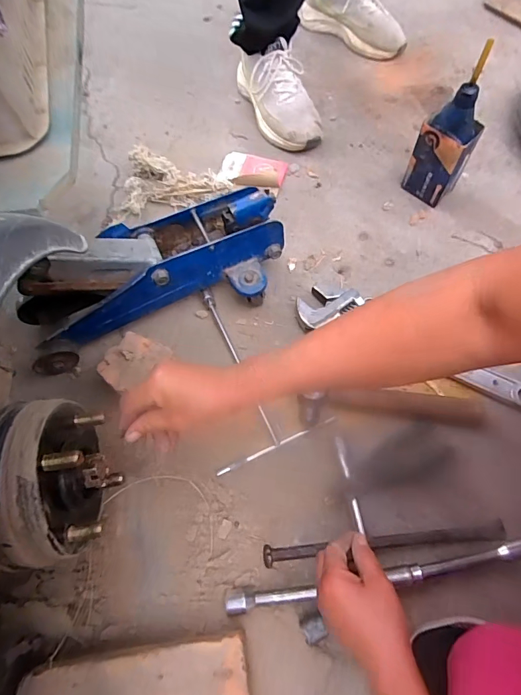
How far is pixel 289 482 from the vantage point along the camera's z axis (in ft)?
1.802

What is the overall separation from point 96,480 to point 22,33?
440 millimetres

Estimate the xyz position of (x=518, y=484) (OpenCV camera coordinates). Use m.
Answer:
(0.341, 0.181, 0.545)

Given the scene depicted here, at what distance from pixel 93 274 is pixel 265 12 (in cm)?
54.8

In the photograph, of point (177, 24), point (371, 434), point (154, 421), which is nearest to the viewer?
point (154, 421)

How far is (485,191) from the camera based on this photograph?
0.741 metres

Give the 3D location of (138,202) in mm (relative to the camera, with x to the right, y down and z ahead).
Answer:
(-222, -263, 749)

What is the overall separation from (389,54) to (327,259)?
0.539 metres

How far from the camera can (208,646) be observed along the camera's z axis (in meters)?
0.441

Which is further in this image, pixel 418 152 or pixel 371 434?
pixel 418 152

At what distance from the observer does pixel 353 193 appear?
0.754 m

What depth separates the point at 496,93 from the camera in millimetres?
827

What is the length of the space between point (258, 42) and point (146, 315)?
1.744 ft

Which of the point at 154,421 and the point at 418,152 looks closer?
the point at 154,421

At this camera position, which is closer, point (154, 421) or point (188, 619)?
point (154, 421)

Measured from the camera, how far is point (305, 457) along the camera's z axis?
21.96 inches

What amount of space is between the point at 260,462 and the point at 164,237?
359 millimetres

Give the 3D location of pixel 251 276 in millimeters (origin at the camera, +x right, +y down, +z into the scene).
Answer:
(-13, -107, 616)

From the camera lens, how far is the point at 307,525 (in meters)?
0.527

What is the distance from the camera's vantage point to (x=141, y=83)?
905 mm

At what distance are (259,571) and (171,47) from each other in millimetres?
1098

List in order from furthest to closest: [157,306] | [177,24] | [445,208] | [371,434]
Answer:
[177,24], [445,208], [157,306], [371,434]

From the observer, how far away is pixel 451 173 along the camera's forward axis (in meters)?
0.657
